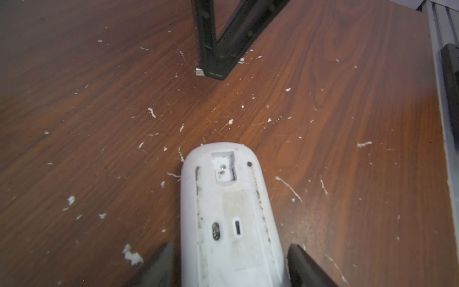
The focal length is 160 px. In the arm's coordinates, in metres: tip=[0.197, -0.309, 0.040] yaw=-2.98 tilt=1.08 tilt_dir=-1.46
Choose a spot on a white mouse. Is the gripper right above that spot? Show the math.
White mouse: at (228, 211)
Where the gripper would land: (229, 245)
Error right in the image ≈ -0.002 m
Error up in the image ≈ 0.014 m
Image right, in the arm's axes = (cos(yaw), sin(yaw)) = (cos(-2.98), sin(-2.98)) = (-0.987, -0.161)
Image up, in the arm's axes = (-sin(yaw), cos(yaw)) = (0.161, -0.987)
Move = error right × image right + error up × image up = -0.002 × (-0.987, -0.161) + 0.014 × (0.161, -0.987) = (0.004, -0.013) m
New position = tip + move = (0.197, -0.309) + (0.004, -0.013) = (0.201, -0.322) m
Length of the move = √(0.004² + (-0.013)²) = 0.014 m
Lined up (within 0.02 m)? 0.014 < 0.02, so yes
